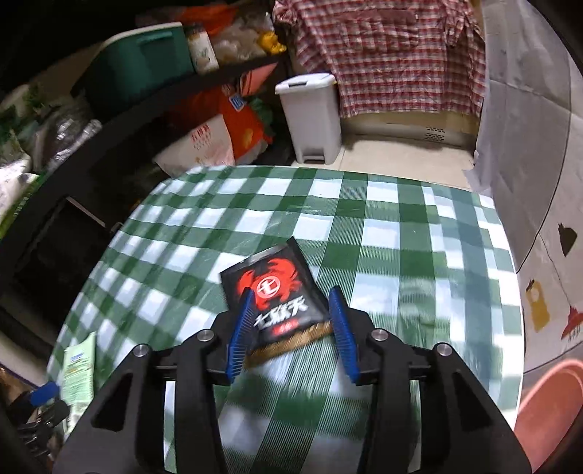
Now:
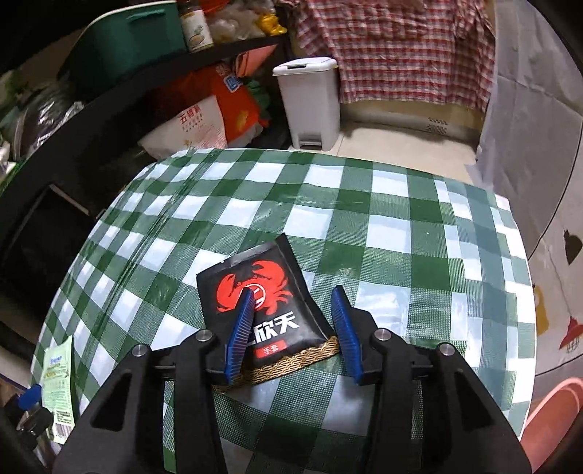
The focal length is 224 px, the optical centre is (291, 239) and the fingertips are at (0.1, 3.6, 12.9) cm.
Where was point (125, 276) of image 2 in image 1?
[151, 278]
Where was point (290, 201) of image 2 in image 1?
[298, 210]
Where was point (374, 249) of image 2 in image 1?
[369, 247]
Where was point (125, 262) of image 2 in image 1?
[151, 266]
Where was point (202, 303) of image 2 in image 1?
[226, 295]
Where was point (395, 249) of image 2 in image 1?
[386, 246]
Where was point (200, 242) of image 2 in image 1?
[221, 246]
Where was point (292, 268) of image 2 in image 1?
[301, 263]
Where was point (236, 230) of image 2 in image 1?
[252, 236]
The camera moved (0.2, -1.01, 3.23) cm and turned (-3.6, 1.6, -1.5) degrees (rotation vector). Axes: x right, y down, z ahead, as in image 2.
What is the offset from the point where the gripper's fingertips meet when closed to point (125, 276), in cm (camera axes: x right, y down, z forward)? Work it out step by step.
In image 1: (151, 278)
Lens distortion: too large to triangulate
Estimated depth ≈ 16.3 cm
Right of the camera ≈ -15.3 cm
Down from the camera ≈ 3.5 cm
From the fingertips = (right, down, depth) - fingertips = (-15.3, 3.5, 16.3) - (0.1, 3.6, 12.9) = (-15.4, -0.1, 3.4) cm
Is that point where the fingertips would close? no
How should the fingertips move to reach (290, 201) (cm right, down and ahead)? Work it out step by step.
In image 1: (298, 210)
Lens distortion: small
Without the rotation = (298, 210) rotated by (3.6, -1.6, 1.5) degrees = (293, 196)
Disparity in y = 196 - 201 = -5 px, too small to triangulate
Estimated depth ≈ 18.4 cm
Right of the camera = (x - centre x) * depth / focal length = (290 - 291) * 18.4 / 224 = -0.1 cm
Down from the camera = (y - centre y) * depth / focal length = (201 - 239) * 18.4 / 224 = -3.1 cm
From the fingertips = (right, down, depth) - fingertips = (-0.1, -3.1, 18.4) - (0.1, 3.6, 12.9) = (-0.2, -6.7, 5.5) cm
Is that point where the fingertips would close? no
